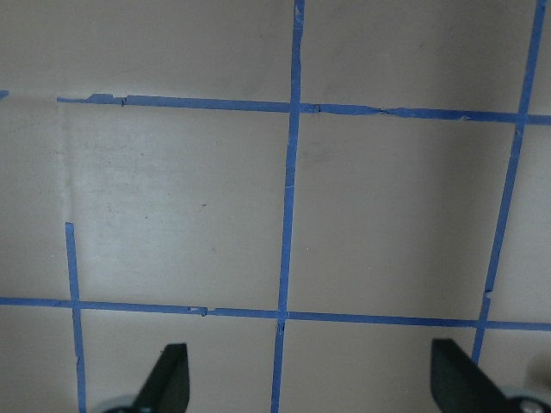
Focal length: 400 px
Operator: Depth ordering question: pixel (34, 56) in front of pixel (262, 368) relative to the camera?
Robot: yes
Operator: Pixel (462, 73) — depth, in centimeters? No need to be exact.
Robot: It's roughly 41 centimeters from the lens.
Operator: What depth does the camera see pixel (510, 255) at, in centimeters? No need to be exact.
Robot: It's 46 centimeters away.
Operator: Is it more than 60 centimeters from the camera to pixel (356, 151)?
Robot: no
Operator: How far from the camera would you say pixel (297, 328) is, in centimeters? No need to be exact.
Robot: Looks like 48 centimeters.
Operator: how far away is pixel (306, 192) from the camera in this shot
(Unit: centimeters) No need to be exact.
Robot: About 44 centimeters from the camera.
